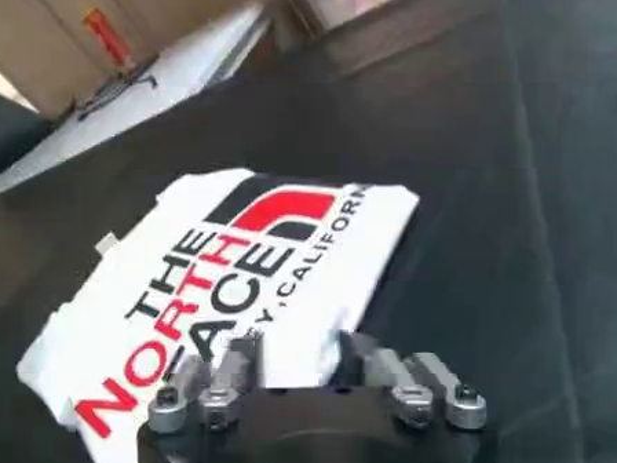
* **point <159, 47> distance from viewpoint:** 1571 millimeters
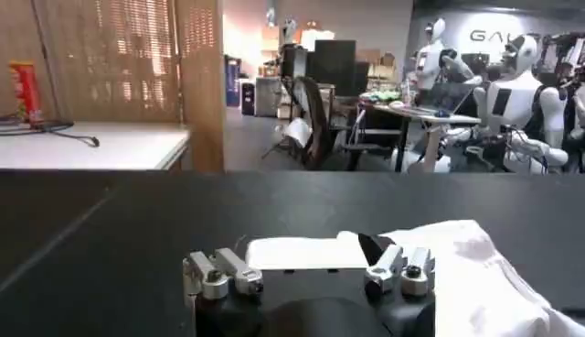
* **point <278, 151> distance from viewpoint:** 3990 millimeters
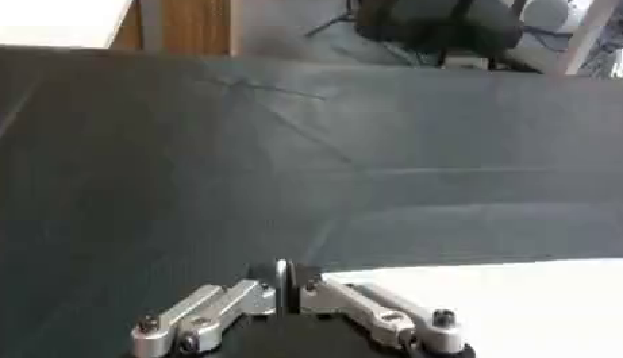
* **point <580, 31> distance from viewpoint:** 1646 millimeters
